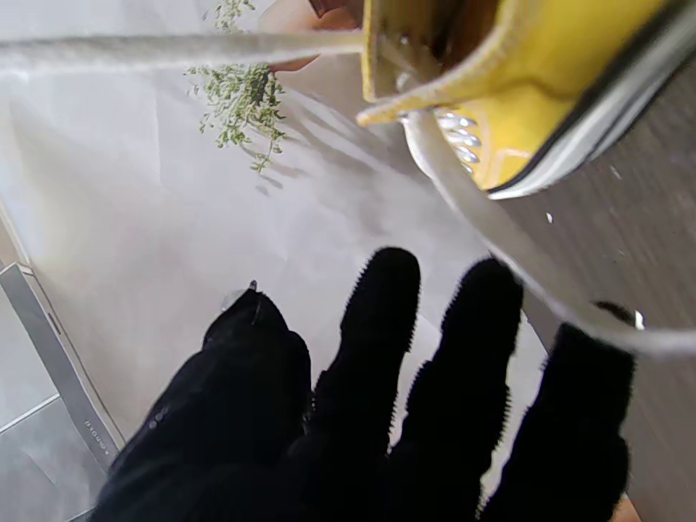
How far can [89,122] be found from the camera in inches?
19.93

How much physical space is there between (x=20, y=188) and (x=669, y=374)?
0.72 m

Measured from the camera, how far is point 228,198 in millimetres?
493

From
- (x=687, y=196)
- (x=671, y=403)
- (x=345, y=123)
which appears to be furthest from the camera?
(x=345, y=123)

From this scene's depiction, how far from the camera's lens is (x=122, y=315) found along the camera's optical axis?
20.66 inches

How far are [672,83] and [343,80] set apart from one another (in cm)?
39.6

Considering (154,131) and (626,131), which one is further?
(154,131)

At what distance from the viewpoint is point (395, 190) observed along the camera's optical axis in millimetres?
460

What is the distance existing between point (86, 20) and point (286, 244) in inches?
15.40

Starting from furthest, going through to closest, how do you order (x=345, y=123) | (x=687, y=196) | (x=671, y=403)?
1. (x=345, y=123)
2. (x=671, y=403)
3. (x=687, y=196)

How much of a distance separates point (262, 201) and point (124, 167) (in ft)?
0.66

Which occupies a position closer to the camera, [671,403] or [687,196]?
[687,196]

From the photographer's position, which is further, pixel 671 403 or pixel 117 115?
pixel 117 115

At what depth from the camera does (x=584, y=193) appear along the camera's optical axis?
0.18 metres

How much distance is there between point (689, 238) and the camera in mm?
131

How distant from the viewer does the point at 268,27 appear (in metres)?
0.47

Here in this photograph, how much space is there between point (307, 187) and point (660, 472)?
397 mm

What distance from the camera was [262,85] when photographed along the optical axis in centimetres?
47.4

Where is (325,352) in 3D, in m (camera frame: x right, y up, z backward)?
(-0.030, -0.116, -0.491)

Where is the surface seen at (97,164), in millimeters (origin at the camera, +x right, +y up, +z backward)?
(-340, 130, -511)

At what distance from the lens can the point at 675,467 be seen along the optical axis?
244 millimetres

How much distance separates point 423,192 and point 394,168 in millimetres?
43

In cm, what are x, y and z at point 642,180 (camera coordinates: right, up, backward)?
(9.4, 2.5, -13.7)
